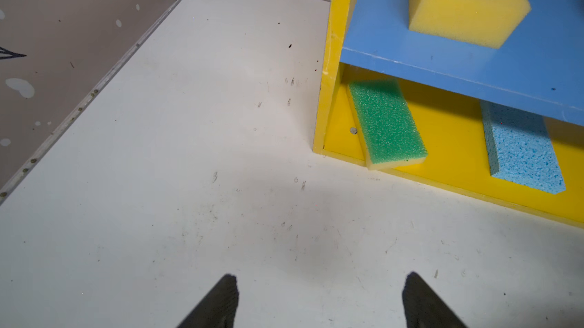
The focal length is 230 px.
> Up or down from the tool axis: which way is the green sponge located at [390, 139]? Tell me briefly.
Move down.
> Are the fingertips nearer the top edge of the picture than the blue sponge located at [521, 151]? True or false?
False.
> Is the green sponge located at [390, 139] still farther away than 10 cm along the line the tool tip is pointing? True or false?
True.
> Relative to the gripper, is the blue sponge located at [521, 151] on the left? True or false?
False.
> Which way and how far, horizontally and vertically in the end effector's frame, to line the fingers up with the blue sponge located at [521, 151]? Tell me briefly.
Move 24.6 cm to the right and 4.0 cm down.
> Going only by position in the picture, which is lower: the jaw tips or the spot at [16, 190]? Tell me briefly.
In the picture, the jaw tips appear lower than the spot at [16, 190].
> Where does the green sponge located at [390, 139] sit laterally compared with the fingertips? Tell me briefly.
Estimate: 8.2 cm to the right.
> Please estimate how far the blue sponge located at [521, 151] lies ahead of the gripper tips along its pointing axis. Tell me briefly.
18.9 cm more.
